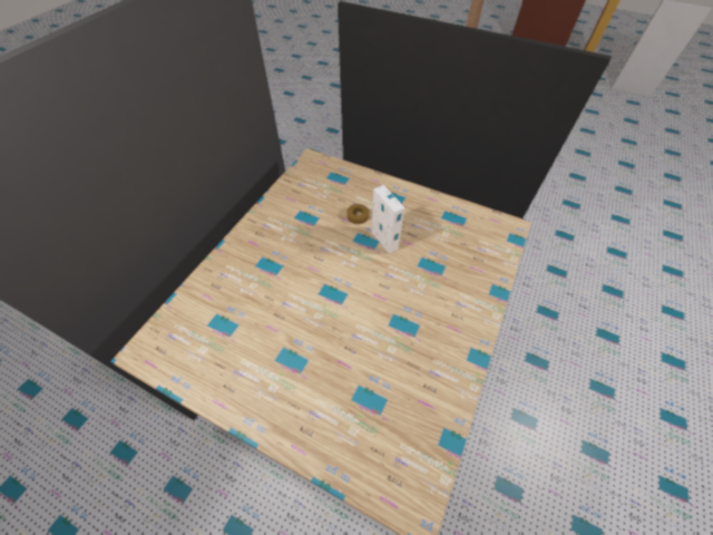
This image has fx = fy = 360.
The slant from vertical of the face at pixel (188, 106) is 0°.
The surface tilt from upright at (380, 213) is 0°.
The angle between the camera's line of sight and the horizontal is 55°.
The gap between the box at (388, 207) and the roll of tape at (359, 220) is 38 mm.
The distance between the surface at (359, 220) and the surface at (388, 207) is 169 mm.
